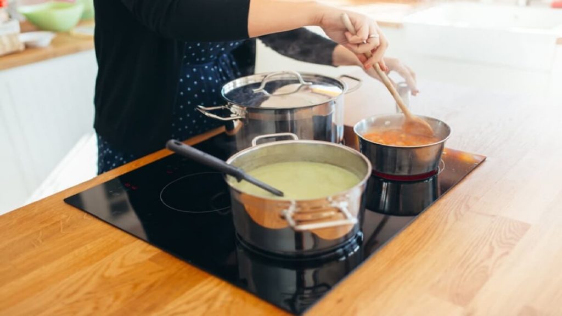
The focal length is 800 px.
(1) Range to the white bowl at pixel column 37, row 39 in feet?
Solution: 9.1 ft
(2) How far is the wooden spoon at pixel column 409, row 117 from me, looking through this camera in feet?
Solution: 5.2 ft
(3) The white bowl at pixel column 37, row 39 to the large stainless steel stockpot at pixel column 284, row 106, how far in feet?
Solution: 5.1 ft
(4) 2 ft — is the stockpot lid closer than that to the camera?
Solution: No
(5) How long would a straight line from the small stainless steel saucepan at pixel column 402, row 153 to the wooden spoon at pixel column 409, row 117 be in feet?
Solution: 0.5 ft
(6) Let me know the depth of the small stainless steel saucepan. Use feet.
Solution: 4.8 ft
